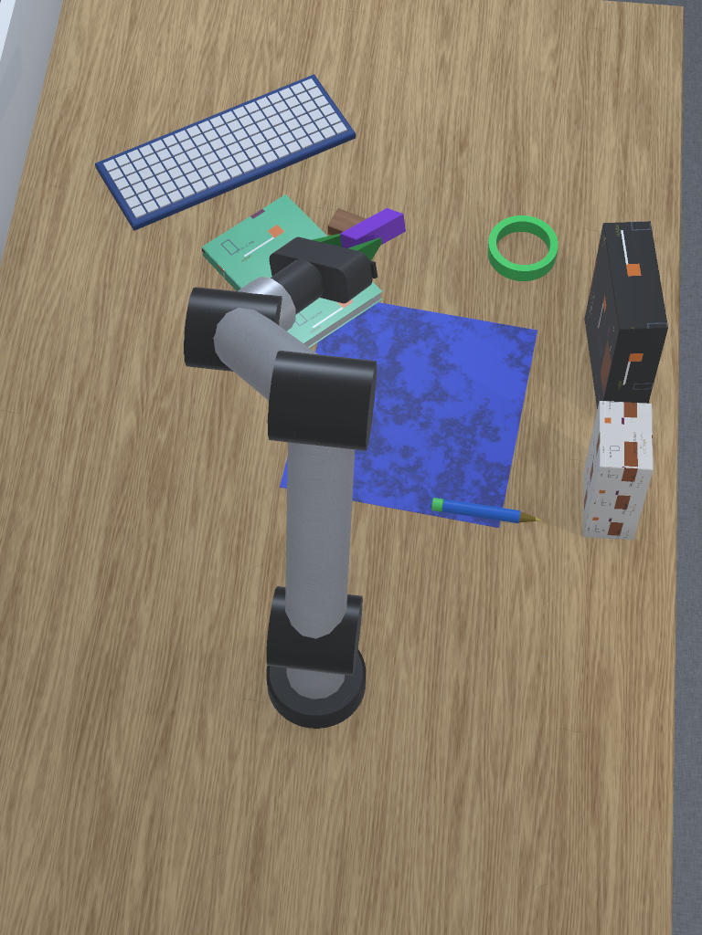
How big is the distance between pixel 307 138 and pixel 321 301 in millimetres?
293

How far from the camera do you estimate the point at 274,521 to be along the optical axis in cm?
245.2

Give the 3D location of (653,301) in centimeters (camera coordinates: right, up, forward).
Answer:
(37.7, 20.7, 236.4)

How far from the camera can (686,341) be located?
3.476m

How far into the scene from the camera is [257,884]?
7.248 ft

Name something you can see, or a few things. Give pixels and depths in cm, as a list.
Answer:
- box [625, 314]: 235.4 cm

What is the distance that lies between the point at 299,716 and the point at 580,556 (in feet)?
1.404

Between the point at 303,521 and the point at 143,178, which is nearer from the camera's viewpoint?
the point at 303,521

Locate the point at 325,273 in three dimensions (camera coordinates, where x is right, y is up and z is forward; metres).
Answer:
(-0.030, 0.230, 2.248)

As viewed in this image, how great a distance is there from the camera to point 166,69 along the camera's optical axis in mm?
2839

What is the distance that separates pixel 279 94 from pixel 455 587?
2.757ft

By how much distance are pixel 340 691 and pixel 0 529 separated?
50.3 cm

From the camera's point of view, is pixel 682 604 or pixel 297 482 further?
pixel 682 604

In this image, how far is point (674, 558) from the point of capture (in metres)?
2.427

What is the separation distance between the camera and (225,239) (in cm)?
265.5

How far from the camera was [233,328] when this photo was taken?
6.916ft

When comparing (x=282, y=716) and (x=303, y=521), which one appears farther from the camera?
(x=282, y=716)

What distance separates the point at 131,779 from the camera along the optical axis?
2.274 m
